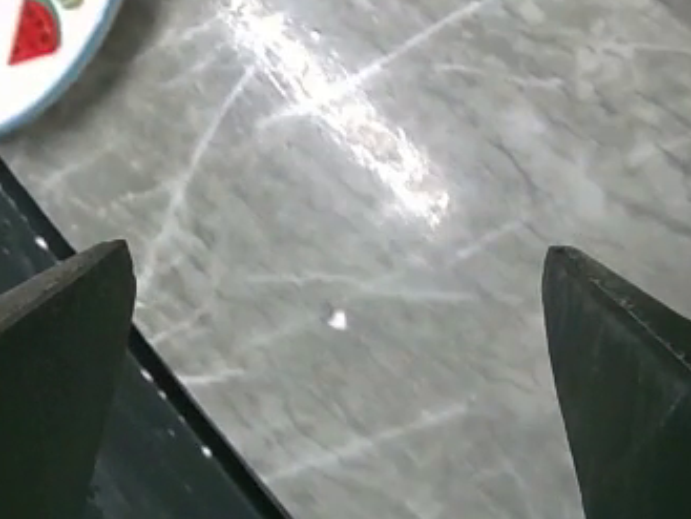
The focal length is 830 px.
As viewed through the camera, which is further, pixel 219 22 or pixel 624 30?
pixel 219 22

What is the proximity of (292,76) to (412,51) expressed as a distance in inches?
1.98

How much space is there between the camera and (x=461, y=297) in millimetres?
298

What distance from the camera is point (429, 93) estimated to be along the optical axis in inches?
11.62

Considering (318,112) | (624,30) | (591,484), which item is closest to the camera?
(591,484)

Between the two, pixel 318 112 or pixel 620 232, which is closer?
pixel 620 232

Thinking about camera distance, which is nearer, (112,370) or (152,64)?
(112,370)

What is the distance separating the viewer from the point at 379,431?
318 millimetres

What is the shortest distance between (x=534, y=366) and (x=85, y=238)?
0.203m

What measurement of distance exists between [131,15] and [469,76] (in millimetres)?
154

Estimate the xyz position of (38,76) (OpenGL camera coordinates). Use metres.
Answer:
(-0.134, 0.080, -0.356)

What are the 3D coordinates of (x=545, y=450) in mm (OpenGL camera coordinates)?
(69, -65, -292)

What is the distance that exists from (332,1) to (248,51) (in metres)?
0.041

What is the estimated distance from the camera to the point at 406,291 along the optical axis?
0.307 metres

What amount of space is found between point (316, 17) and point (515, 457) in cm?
17.7

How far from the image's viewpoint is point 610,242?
27.4 cm

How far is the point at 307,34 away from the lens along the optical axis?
1.027 ft

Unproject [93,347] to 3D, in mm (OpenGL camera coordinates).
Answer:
(-39, -13, -131)

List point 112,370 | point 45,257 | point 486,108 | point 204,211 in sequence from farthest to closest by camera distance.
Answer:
point 45,257 → point 204,211 → point 486,108 → point 112,370

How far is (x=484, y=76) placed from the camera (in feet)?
0.938

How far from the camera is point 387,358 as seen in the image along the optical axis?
1.027ft

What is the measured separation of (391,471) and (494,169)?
119mm

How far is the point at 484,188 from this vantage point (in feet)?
0.953
